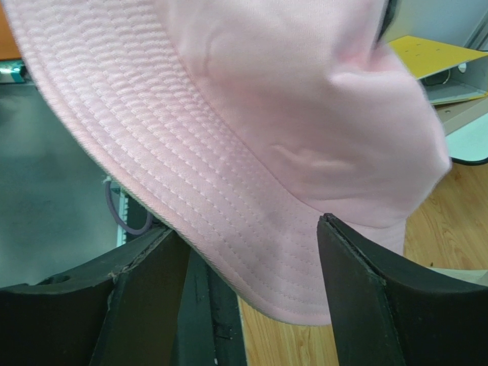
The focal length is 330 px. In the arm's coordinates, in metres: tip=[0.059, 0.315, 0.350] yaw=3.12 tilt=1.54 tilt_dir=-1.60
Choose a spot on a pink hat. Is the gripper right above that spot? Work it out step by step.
Pink hat: at (176, 100)
Going straight down, the gripper lands at: (253, 220)
Offset right in the picture ≈ -0.039 m
Offset up in the picture ≈ 0.044 m
Picture right, in the arm's axes = (cos(yaw), sin(yaw)) = (cos(3.12), sin(3.12)) = (-1.000, 0.022)
Picture up, in the arm's axes = (-sin(yaw), cos(yaw)) = (-0.022, -1.000)
Move = offset right × picture right + offset up × picture up = -0.039 × (-1.000, 0.022) + 0.044 × (-0.022, -1.000) = (0.038, -0.045) m
Goal = tip + move = (0.059, 0.315) + (0.038, -0.045) = (0.097, 0.270) m
Distance to move = √(0.038² + (-0.045)²) = 0.059 m
Lined up (within 0.02 m)? 0.059 ≥ 0.02, so no
